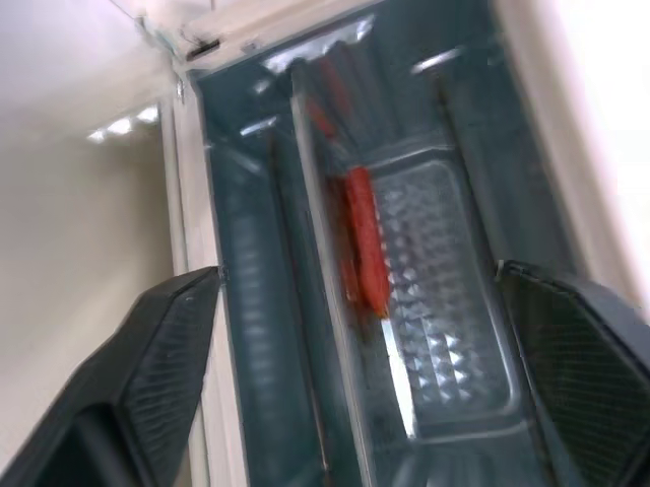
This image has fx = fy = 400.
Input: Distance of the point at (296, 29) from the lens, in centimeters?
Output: 22.5 cm.
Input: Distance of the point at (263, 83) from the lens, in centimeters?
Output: 25.1 cm.
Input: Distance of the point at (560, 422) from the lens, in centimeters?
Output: 7.5 cm.
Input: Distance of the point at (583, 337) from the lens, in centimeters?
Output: 6.8 cm.
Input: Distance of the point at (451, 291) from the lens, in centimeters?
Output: 36.0 cm.
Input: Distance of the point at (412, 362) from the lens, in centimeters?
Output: 35.8 cm.
